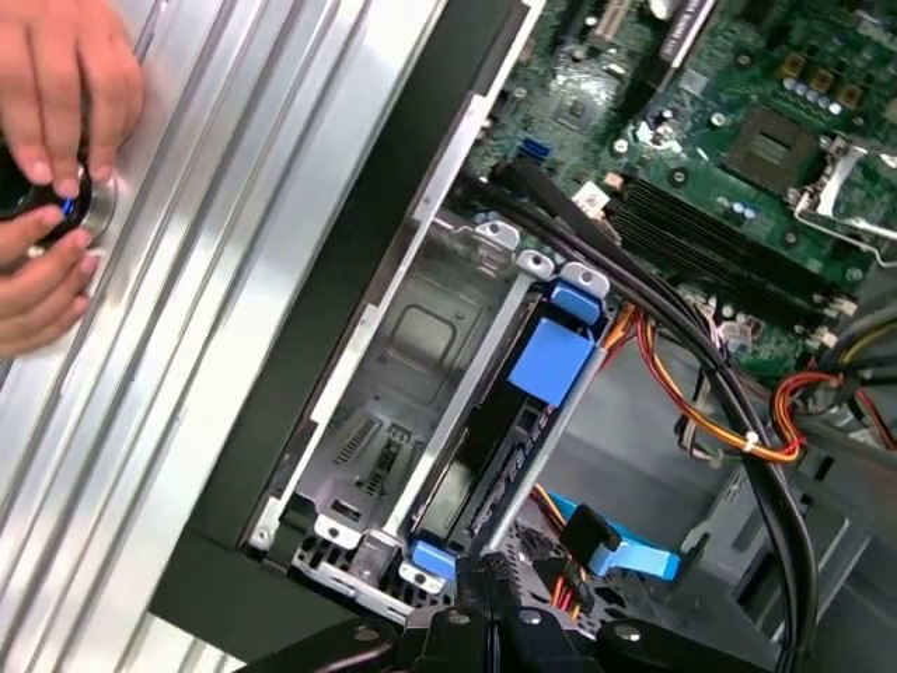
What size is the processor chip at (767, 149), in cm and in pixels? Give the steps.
Actual size ≈ 4.4 cm
Endpoints: (739, 135), (805, 168)
Apparent size = √((805 − 739)² + (168 − 135)²) = 74 px
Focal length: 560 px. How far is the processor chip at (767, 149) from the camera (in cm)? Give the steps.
Distance = focal length × actual size / apparent size = 560 × 4.4 / 74 = 33.3 cm
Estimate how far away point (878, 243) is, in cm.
30.9
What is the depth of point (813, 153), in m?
0.317
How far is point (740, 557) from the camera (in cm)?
29.7
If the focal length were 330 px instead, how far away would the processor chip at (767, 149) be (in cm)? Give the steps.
Distance = focal length × actual size / apparent size = 330 × 4.4 / 74 = 19.6 cm
